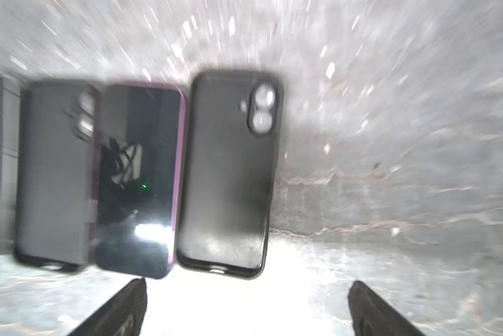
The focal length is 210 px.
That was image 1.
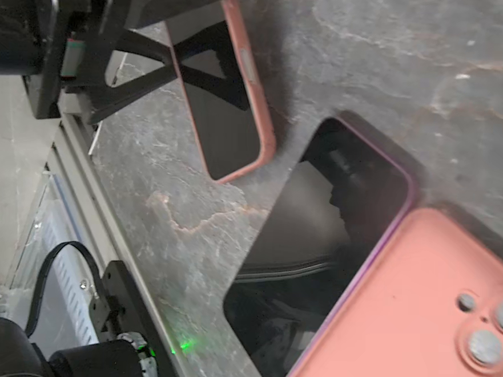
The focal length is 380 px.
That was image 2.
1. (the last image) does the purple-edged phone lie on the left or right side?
right
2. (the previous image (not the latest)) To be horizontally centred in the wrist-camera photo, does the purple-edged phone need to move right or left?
right
